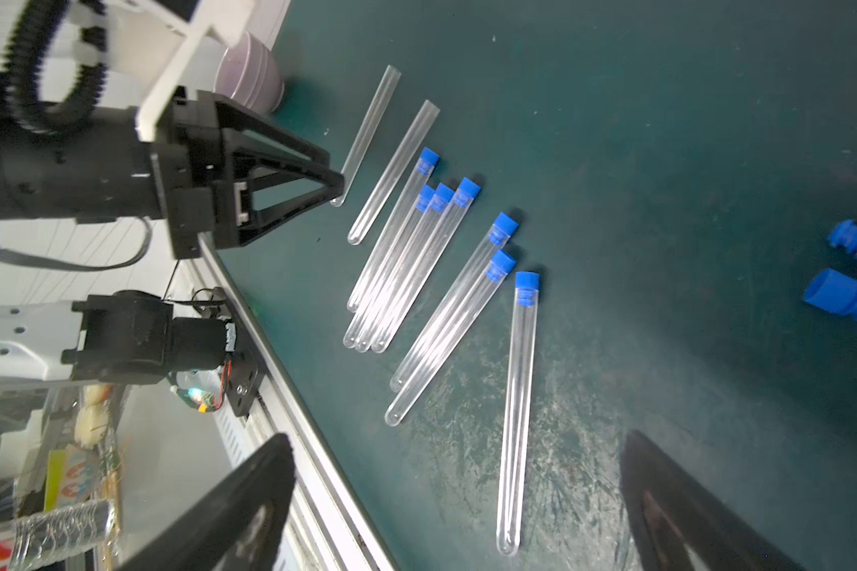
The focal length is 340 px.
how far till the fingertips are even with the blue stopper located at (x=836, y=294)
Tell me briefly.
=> Approximately 6.0 cm.
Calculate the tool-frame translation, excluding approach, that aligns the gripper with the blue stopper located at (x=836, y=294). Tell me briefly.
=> Jog 16.0 cm right and 1.2 cm up.
